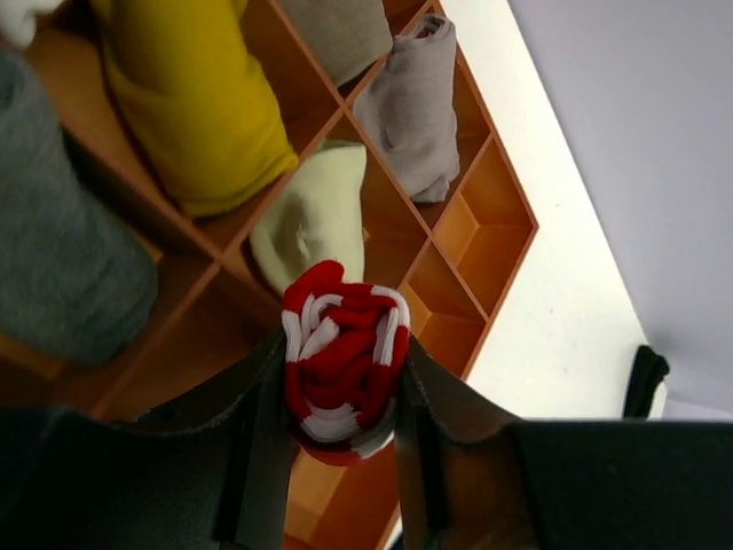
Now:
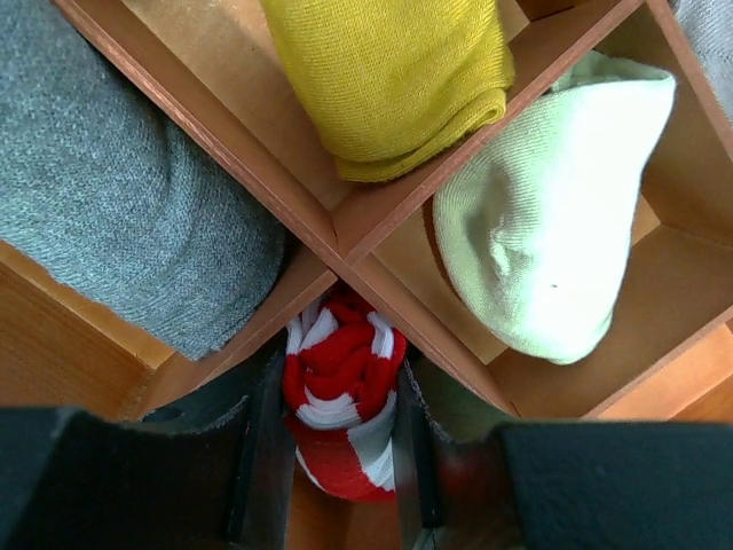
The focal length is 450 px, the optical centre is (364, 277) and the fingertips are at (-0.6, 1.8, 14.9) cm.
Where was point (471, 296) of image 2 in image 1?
[283, 288]
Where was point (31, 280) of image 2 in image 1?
out of view
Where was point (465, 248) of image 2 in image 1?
[276, 255]
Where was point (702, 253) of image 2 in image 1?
[394, 241]
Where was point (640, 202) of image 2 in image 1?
[362, 213]
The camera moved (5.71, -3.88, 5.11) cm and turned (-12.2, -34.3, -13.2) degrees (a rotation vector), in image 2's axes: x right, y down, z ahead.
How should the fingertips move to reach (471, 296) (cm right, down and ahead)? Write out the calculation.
Match in image 1: (283, 288)
Lens distortion: small
Corrected for the turn = (283, 288) rotated by (12.2, 34.3, 13.2) degrees = (577, 199)
Shift in x = 577 - 471 = 106 px
Pixels from centre = 577 - 364 = 213 px
Depth = (focal length * move right - pixels from centre * move ahead) / shift = (450 * 5.71 - 213 * 5.11) / 106 = (2569.5 - 1088.43) / 106 = 1481.07 / 106 = 14.0 cm
Right of the camera = (x - centre x) * depth / focal length = (471 - 364) * 14.0 / 450 = 3.3 cm
Down from the camera = (y - centre y) * depth / focal length = (296 - 277) * 14.0 / 450 = 0.6 cm
From the fingertips = (right, down, depth) - fingertips = (3.3, 0.6, 14.0) - (-0.6, 1.8, 14.9) = (3.9, -1.2, -0.9) cm
Would closing now pinch that exact spot? maybe
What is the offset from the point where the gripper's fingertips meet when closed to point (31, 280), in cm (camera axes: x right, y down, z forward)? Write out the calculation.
Match in image 1: out of view, so can't triangulate
Depth ~ 13.6 cm
Right of the camera = (x - centre x) * depth / focal length = (31 - 364) * 13.6 / 450 = -10.1 cm
Down from the camera = (y - centre y) * depth / focal length = (280 - 277) * 13.6 / 450 = 0.1 cm
From the fingertips = (right, down, depth) - fingertips = (-10.1, 0.1, 13.6) - (-0.6, 1.8, 14.9) = (-9.5, -1.7, -1.3) cm
Would closing now pinch that exact spot? no
